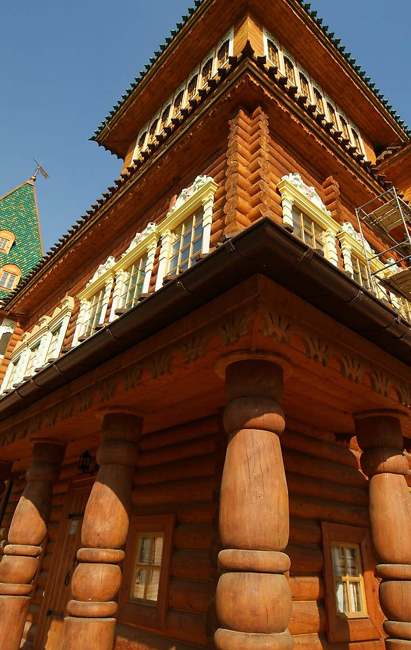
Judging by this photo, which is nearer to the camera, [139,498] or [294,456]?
[294,456]

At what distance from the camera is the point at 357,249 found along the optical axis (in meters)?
8.12

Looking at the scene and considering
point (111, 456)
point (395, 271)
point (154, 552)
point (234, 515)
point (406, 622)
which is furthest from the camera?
point (395, 271)

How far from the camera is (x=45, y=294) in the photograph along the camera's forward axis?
1428 centimetres

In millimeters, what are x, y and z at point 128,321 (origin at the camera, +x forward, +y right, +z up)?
(4263, -814, 46)

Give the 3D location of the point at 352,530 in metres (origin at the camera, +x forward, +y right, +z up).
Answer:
(5.76, 2.09, -2.90)

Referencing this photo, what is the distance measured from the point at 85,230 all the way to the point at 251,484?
9940 mm

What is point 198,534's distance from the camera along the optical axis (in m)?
5.08

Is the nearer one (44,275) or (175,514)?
(175,514)

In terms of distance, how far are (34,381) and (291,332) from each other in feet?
13.4

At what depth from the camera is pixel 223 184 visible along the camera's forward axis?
257 inches

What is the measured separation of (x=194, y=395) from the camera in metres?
4.96

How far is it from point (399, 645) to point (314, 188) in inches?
276

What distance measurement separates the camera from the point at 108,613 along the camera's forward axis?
4211mm

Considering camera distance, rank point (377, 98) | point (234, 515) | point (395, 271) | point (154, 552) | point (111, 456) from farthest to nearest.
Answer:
point (377, 98)
point (395, 271)
point (154, 552)
point (111, 456)
point (234, 515)

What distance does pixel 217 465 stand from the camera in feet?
16.2

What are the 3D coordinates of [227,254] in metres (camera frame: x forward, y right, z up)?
(3.25, 0.19, 0.59)

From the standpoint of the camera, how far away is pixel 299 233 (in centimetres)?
645

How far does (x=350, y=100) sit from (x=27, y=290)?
12.5 m

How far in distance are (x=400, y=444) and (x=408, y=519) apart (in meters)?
0.78

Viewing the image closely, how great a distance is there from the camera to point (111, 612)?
13.9 ft

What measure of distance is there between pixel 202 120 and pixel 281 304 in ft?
17.9

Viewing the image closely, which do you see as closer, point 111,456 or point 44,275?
point 111,456
